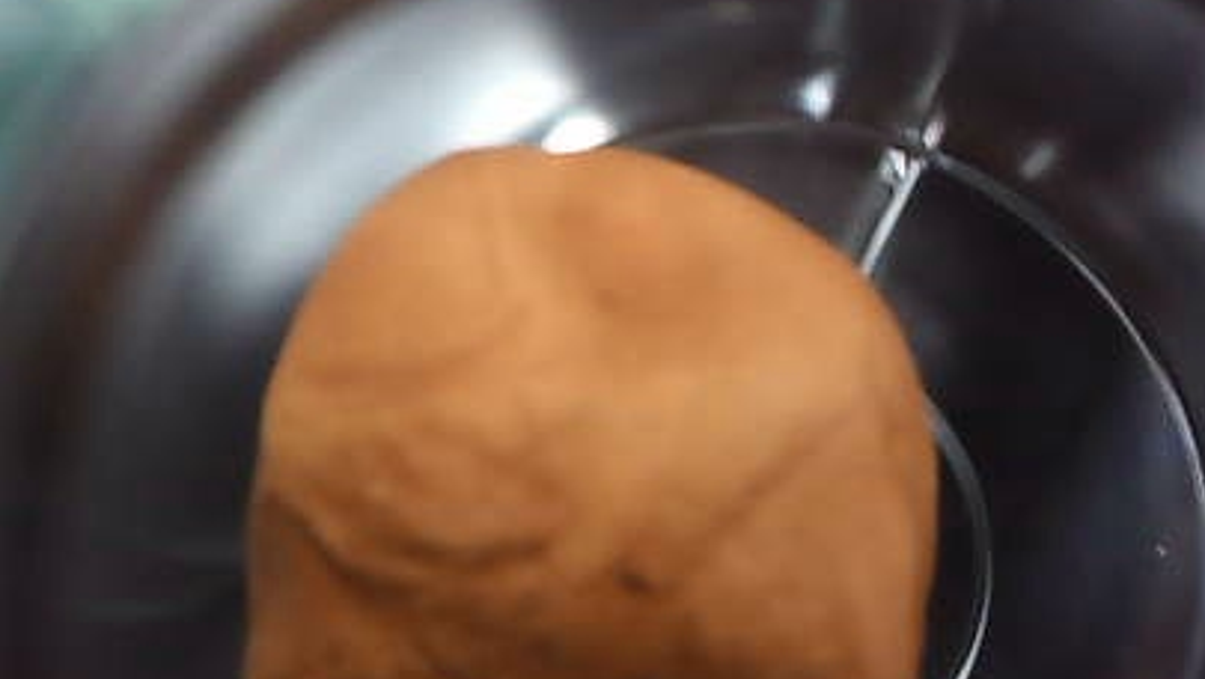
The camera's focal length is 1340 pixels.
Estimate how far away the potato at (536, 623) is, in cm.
8.4
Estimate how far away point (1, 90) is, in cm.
15.9
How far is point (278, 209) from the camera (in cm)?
16.2
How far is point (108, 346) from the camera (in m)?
0.155
